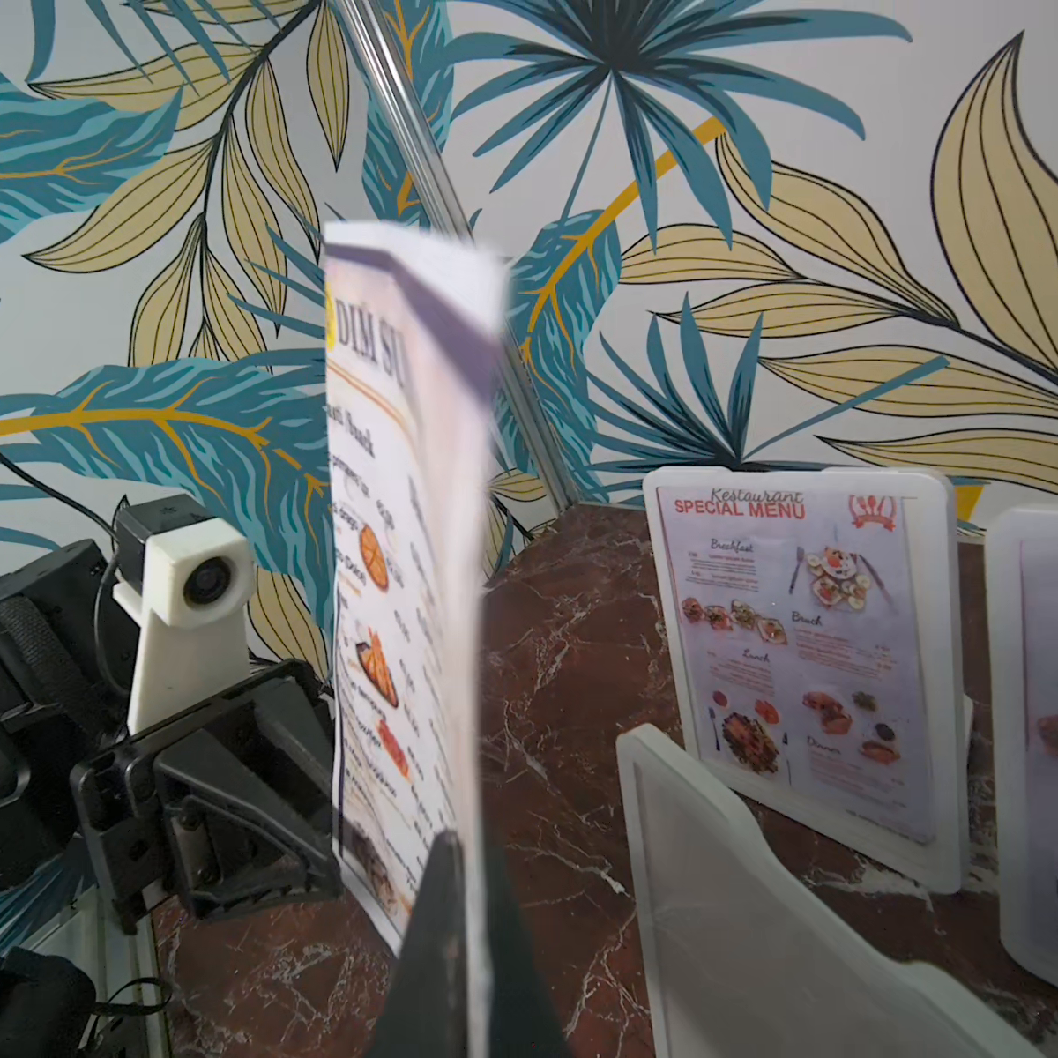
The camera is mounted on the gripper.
**Question:** Check whether the width of the menu at 789,563 is under 30 cm. True or false?
**Answer:** true

